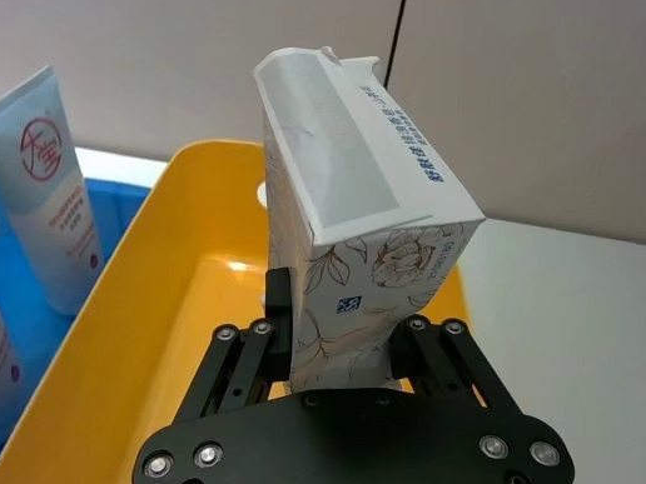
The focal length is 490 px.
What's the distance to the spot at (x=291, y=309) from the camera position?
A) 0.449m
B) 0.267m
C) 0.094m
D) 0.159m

D

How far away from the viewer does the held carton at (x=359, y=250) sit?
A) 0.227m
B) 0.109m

B

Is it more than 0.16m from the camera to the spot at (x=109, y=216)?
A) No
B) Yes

B

